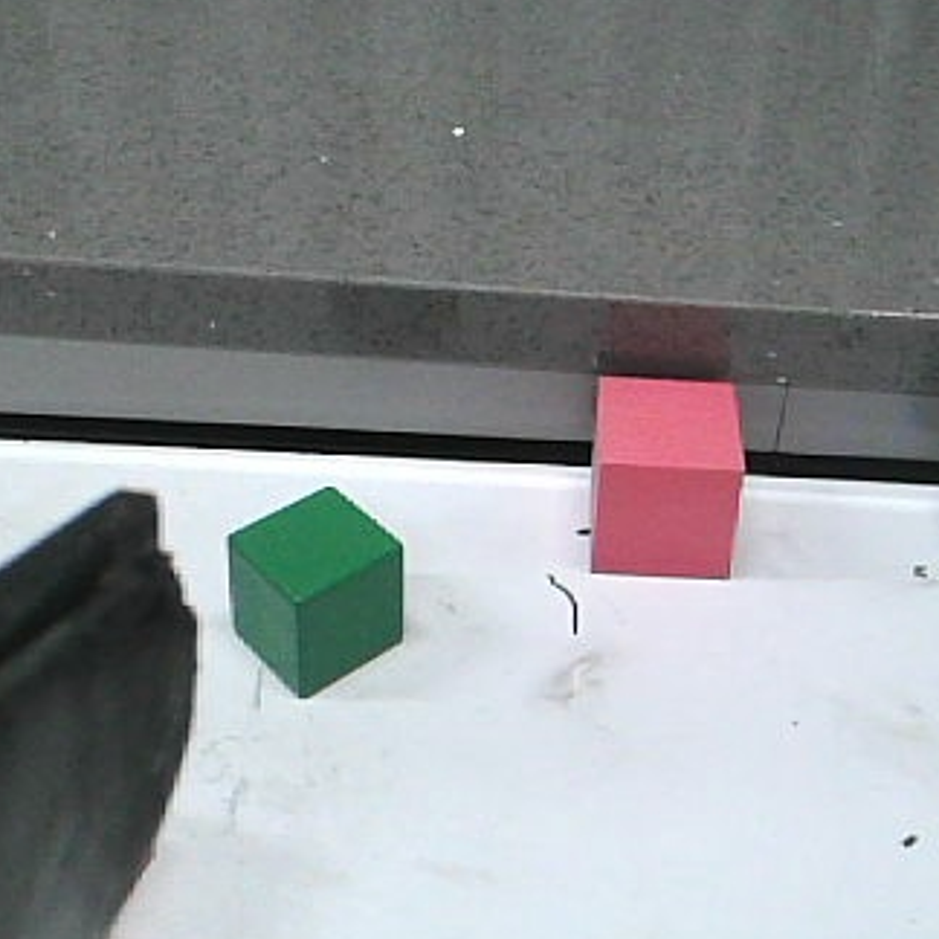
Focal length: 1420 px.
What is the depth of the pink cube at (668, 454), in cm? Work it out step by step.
Real size ≈ 8.2 cm
Edge pixels: (665, 575), (671, 381)
Apparent size = sqrt((671 - 665)^2 + (575 - 381)^2) = 194 px
Depth = focal length * real size / apparent size = 1420 * 8.2 / 194 = 60.0 cm
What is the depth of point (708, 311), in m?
0.612
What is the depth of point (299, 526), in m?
0.541
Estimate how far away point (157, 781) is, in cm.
10.3
